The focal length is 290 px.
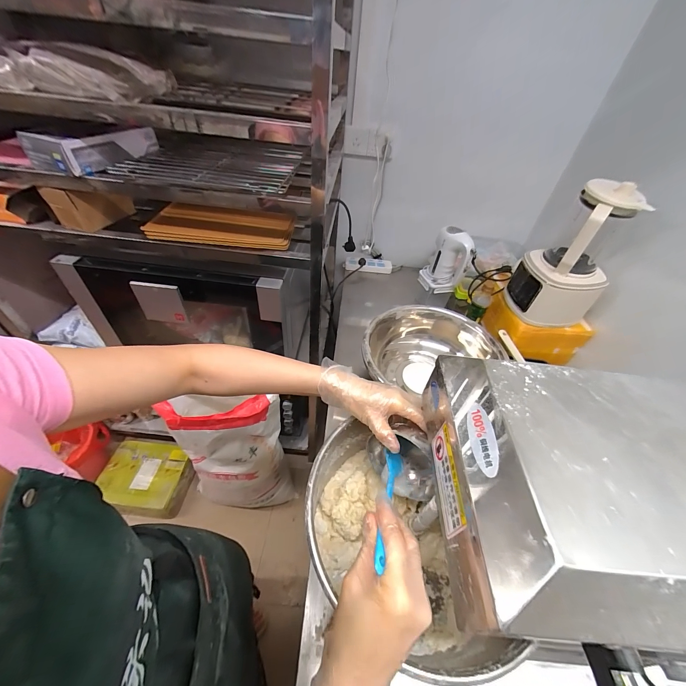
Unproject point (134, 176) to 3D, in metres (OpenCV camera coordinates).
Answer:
(-0.429, -0.343, 0.604)

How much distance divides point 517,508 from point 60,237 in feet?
3.487

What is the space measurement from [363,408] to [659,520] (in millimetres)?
275

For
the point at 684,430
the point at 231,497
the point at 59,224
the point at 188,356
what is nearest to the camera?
the point at 684,430

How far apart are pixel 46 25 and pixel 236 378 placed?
1.090 m

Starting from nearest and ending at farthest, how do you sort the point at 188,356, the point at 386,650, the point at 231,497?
the point at 386,650 < the point at 188,356 < the point at 231,497

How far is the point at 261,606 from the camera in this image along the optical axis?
3.498ft

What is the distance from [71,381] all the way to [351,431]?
343 millimetres

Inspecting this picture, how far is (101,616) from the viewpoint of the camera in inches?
8.85

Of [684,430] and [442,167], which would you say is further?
[442,167]

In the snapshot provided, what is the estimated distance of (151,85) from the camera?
612 mm

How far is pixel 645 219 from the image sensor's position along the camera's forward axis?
700mm

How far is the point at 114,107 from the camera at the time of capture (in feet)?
1.713

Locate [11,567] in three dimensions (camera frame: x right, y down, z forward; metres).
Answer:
(-0.199, 0.135, 0.176)

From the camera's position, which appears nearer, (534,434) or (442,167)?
(534,434)

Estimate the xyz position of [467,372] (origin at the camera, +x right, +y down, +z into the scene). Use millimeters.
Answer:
(127, 30, 300)

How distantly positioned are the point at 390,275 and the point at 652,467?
3.746 ft

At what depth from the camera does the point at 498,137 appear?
1271 mm

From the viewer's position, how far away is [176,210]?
77.7 cm

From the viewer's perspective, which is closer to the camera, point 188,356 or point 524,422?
point 524,422

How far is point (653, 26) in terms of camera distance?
759mm

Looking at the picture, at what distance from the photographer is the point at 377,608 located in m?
0.226

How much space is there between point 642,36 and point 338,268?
3.768ft
